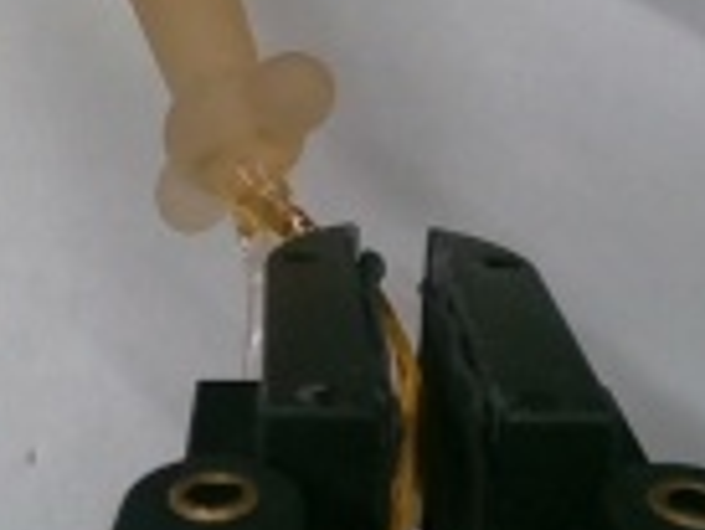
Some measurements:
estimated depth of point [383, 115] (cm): 16.4
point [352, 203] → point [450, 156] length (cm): 1.6
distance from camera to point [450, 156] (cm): 16.1
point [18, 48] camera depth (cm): 17.3
